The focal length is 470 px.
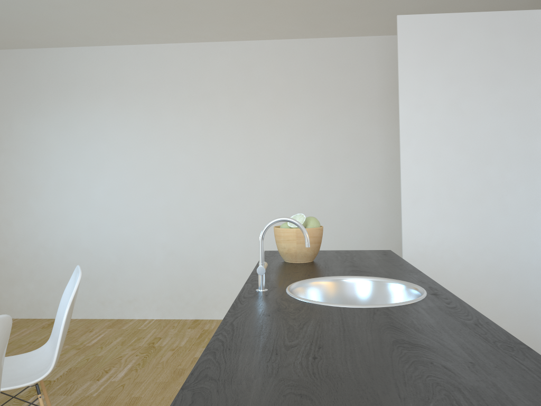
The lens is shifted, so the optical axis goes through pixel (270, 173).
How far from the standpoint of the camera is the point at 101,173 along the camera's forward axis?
15.2ft

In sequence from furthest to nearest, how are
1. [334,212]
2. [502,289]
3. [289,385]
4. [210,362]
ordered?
[334,212], [502,289], [210,362], [289,385]

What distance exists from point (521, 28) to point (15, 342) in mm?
4533

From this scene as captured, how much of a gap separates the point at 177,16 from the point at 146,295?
262cm

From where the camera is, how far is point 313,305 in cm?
119

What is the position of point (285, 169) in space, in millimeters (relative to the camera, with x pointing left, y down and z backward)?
(-140, -39, -4510)

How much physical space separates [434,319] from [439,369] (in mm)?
304

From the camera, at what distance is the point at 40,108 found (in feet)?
15.4

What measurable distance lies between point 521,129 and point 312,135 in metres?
1.91

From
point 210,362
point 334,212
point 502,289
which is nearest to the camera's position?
point 210,362

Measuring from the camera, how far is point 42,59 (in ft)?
15.5

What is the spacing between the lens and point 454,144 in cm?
308

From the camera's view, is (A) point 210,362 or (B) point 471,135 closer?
(A) point 210,362

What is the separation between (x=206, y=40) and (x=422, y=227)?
9.01 ft

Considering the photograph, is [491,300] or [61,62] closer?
[491,300]

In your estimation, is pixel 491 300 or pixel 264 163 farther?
pixel 264 163

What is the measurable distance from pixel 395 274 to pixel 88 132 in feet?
12.7

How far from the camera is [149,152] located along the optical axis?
461 centimetres

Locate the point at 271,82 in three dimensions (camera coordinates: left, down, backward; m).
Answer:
(-0.01, -0.89, -4.55)

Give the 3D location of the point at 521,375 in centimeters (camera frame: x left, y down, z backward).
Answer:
(-40, 32, -74)

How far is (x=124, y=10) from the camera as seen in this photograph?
149 inches

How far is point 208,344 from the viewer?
35.4 inches

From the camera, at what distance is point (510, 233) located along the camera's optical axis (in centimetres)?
304
